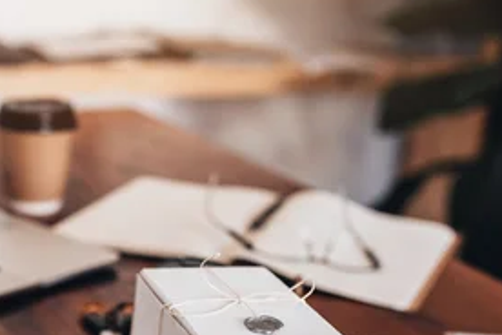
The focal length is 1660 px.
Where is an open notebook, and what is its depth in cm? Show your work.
Location: (273, 235)
Edge pixels: (59, 224), (444, 261)
Apparent size = √((444 - 59)² + (261 - 224)²) = 387 px
Physical size ≈ 27.5 cm
Depth = focal length · physical size / apparent size = 1660 · 27.5 / 387 = 118.0 cm
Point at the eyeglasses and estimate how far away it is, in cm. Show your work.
Location: (306, 237)
Edge pixels: (204, 212), (379, 259)
Apparent size = √((379 - 204)² + (259 - 212)²) = 181 px
Physical size ≈ 12.5 cm
Depth = focal length · physical size / apparent size = 1660 · 12.5 / 181 = 114.6 cm
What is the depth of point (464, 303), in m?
1.100
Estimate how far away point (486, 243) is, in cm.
137.3
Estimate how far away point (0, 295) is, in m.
1.034
